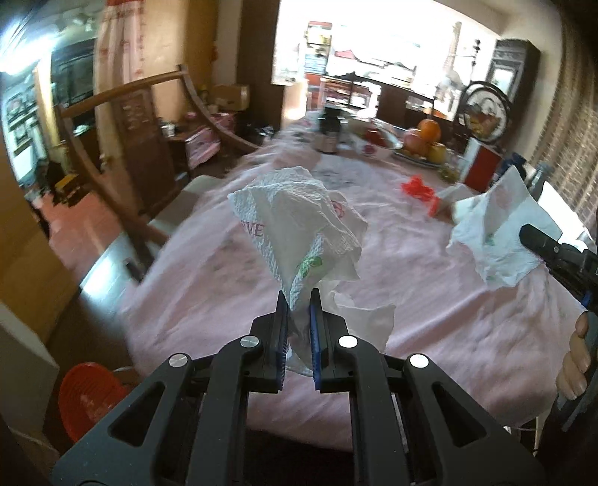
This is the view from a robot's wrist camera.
**Is the spot at pixel column 459, row 151 more in the foreground than the spot at pixel column 133, row 294? (Y/N)**
N.

**Is the spot at pixel column 376, row 50 more in the foreground than the spot at pixel column 380, row 319? (Y/N)**
N.

**Is the spot at pixel column 193, row 293 more in the foreground than the spot at pixel column 308, row 288? (Y/N)**
N.

